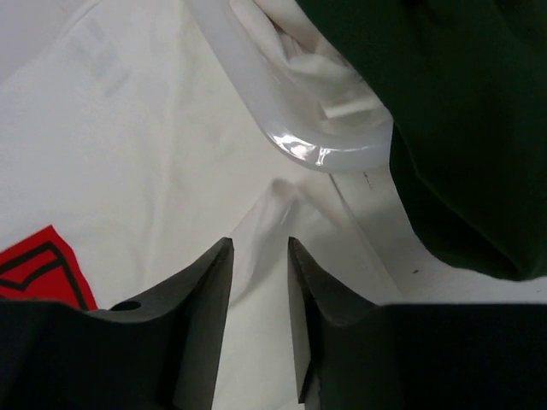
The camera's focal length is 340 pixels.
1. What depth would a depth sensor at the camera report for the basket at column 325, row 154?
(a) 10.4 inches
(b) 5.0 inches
b
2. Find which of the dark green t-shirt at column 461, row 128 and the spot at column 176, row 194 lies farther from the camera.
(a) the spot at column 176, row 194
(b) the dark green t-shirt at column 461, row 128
a
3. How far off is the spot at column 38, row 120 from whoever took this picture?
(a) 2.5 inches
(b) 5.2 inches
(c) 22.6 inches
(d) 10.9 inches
d
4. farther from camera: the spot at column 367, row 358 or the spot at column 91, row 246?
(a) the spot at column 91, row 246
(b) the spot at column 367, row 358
a
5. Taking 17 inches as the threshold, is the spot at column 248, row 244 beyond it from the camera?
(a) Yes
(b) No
b
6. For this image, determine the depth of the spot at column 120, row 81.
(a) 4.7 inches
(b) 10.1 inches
b
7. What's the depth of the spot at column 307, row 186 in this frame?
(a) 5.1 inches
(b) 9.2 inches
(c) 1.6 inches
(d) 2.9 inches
b
